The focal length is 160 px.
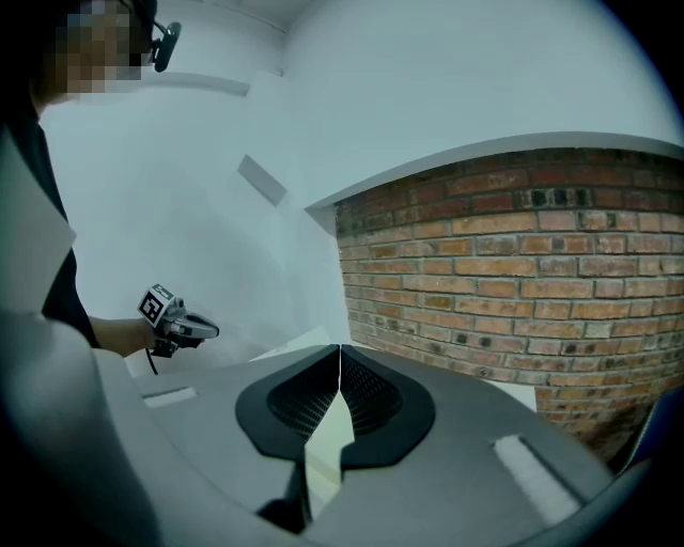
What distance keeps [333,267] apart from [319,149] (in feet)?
1.626

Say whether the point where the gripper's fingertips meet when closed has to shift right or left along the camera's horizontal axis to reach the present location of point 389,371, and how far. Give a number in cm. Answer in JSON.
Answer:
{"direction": "right", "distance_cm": 3.0}

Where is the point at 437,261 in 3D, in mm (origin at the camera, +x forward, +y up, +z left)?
(455, 21, -296)

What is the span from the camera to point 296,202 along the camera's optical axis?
2.009 feet

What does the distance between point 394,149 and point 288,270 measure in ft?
2.045

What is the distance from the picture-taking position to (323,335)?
521mm

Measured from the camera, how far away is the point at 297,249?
62.6cm

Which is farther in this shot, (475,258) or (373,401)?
(475,258)

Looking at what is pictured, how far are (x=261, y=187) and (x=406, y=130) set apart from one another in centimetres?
59.5

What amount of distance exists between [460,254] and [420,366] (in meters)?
0.457

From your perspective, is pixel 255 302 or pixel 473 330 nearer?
pixel 473 330

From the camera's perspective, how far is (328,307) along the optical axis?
2.380ft

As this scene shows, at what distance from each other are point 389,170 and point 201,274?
729 millimetres

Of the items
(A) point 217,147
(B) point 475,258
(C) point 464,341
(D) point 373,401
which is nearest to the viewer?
(D) point 373,401

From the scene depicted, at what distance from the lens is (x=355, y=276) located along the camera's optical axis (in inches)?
27.73

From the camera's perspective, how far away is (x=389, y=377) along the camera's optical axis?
65 mm

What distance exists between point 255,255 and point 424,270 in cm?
66.2

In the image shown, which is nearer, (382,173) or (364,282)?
(382,173)

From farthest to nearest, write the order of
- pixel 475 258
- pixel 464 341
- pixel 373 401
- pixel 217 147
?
pixel 217 147, pixel 464 341, pixel 475 258, pixel 373 401

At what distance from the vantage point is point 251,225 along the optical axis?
0.628m

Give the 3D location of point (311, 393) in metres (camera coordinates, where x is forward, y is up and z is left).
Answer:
(0.077, -0.072, 0.017)

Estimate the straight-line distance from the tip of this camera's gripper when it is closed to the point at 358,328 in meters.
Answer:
0.691

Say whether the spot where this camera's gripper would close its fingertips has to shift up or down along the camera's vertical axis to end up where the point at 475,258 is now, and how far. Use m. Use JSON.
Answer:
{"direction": "up", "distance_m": 0.081}

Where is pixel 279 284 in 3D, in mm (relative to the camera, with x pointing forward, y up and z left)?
(714, -78, 292)

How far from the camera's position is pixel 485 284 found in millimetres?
363

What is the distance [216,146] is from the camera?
489 mm

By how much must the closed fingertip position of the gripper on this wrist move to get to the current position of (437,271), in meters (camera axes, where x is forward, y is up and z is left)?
(0.354, 0.040, -0.306)
